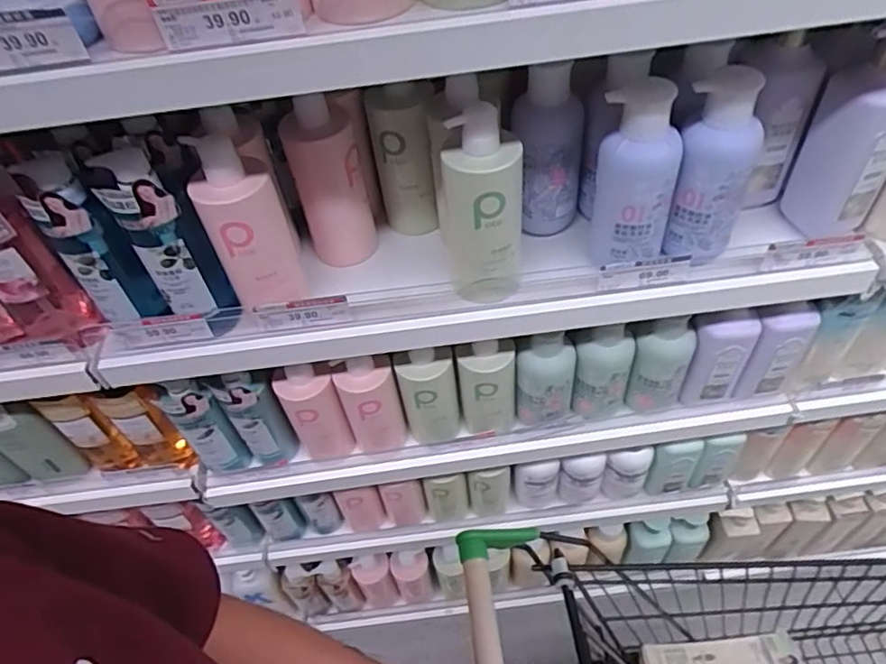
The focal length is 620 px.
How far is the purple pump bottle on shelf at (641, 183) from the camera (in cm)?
63.6
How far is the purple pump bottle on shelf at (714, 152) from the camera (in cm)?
63.8
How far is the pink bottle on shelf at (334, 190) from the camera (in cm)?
70.3
